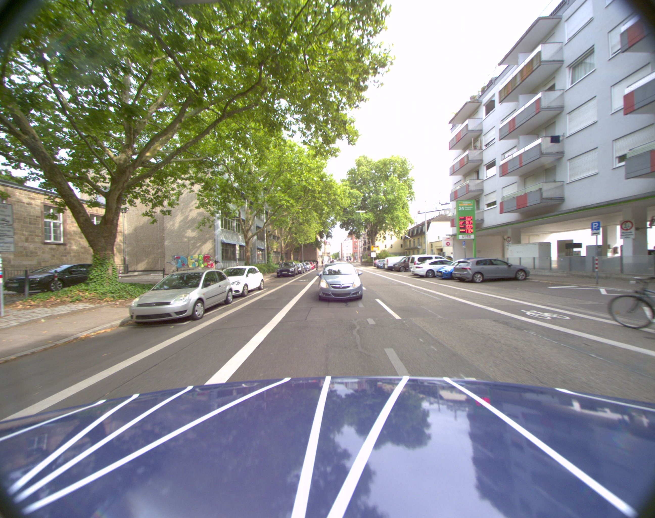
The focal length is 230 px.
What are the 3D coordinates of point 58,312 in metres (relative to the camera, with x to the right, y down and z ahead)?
(-8.88, 1.66, 7.56)

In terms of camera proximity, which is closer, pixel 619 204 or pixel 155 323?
pixel 155 323

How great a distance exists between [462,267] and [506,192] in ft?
32.9

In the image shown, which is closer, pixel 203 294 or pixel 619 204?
pixel 203 294

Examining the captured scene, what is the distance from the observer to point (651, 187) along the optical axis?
1033cm

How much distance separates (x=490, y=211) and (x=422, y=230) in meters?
41.9

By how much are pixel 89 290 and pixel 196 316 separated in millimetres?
5747

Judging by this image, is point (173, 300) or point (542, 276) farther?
point (542, 276)

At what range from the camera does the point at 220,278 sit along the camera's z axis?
349 inches

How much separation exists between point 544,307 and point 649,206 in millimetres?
10390

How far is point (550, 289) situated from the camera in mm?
10697

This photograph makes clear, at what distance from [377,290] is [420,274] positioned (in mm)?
8127

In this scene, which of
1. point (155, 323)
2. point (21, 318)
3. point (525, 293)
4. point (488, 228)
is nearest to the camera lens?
point (155, 323)

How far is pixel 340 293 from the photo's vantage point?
8.73 m

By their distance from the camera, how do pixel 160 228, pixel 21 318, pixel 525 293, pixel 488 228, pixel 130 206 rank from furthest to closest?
1. pixel 160 228
2. pixel 488 228
3. pixel 130 206
4. pixel 525 293
5. pixel 21 318

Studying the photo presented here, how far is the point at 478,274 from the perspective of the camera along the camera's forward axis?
13.7 meters

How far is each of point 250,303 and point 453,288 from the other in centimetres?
1028

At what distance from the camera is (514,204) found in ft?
53.3

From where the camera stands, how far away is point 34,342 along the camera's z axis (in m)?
5.38

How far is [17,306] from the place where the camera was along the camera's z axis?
8.25 metres

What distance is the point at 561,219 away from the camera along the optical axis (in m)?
15.1

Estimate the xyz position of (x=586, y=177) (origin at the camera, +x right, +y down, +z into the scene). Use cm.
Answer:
(1445, -469, 1289)

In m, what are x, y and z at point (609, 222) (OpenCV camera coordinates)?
(21.29, -2.92, 17.45)
